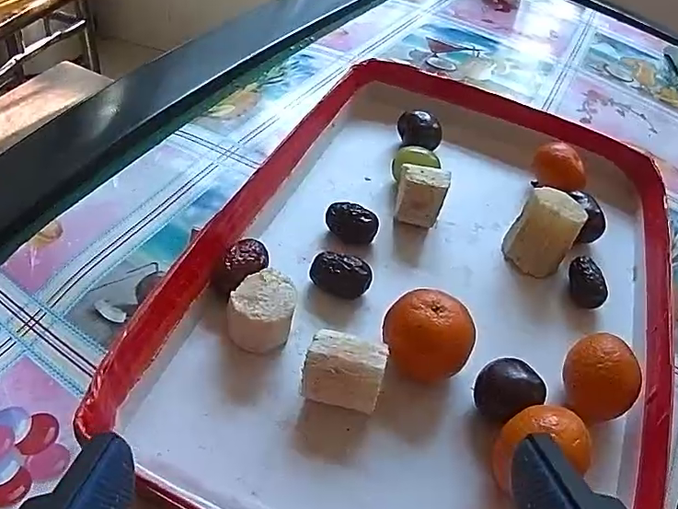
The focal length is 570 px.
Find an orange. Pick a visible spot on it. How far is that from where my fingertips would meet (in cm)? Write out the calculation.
Where the fingertips would meet: pixel (322, 432), depth ≈ 13.1 cm
Orange: pixel (429, 332), depth ≈ 20.7 cm
Forward = object depth - fingertip depth = 20.7 - 13.1 = 7.6 cm
Right of the fingertips ≈ 3.9 cm
Down from the fingertips ≈ -1.7 cm
Straight-line distance = √(forward² + right² + down²) = √(7.6² + 3.9² + (-1.7)²) = 8.7 cm
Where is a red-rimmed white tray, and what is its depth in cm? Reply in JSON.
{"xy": [387, 507], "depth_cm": 18.9}
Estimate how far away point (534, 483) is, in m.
0.10
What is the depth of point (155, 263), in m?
0.26
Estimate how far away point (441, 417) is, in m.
0.21
